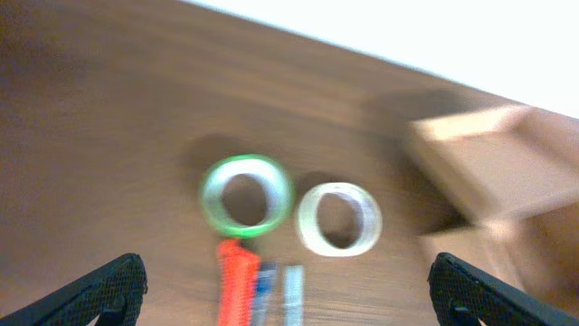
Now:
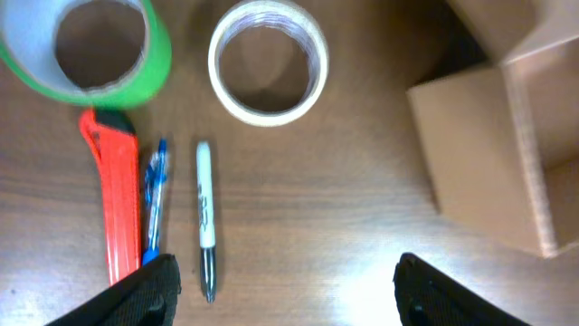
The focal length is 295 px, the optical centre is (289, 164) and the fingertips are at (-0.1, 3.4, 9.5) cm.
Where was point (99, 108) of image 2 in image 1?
[239, 236]
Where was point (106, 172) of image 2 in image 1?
[233, 280]
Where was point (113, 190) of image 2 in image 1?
[236, 294]
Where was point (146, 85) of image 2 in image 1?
[271, 226]
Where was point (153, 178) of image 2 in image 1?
[261, 288]
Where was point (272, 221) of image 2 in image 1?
out of view
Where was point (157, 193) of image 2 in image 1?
[264, 299]
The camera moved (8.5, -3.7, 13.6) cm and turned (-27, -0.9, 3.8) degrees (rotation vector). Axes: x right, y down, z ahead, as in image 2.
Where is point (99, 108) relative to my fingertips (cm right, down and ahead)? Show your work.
Match in image 1: (239, 236)
Lens distortion: small
With the camera's turn undone = (239, 236) rotated by (27, 0.9, -3.8) degrees = (244, 97)
Disparity in x = 244 - 99 = 145 px
Pixels from centre = 244 - 289 = -45 px
Depth = (focal length * move right - pixels from centre * move ahead) / disparity = (295 * 8.5 - (-45) * 13.6) / 145 = (2507.5 - (-612)) / 145 = 3119.5 / 145 = 21.5 cm
Right of the camera: about -14.1 cm
Down from the camera: about -4.1 cm
Offset = (right, down, depth) - fingertips = (-14.1, -4.1, 21.5) - (-0.1, 3.4, 9.5) = (-14.0, -7.5, 12.0) cm
Between the fingers? no
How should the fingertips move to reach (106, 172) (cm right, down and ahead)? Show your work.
Match in image 1: (233, 280)
Lens distortion: small
With the camera's turn undone = (233, 280) rotated by (27, 0.9, -3.8) degrees = (244, 138)
Disparity in x = 244 - 106 = 138 px
Pixels from centre = 244 - 289 = -45 px
Depth = (focal length * move right - pixels from centre * move ahead) / disparity = (295 * 8.5 - (-45) * 13.6) / 138 = (2507.5 - (-612)) / 138 = 3119.5 / 138 = 22.6 cm
Right of the camera: about -14.2 cm
Down from the camera: about 0.6 cm
Offset = (right, down, depth) - fingertips = (-14.2, 0.6, 22.6) - (-0.1, 3.4, 9.5) = (-14.1, -2.8, 13.1) cm
Between the fingers? no
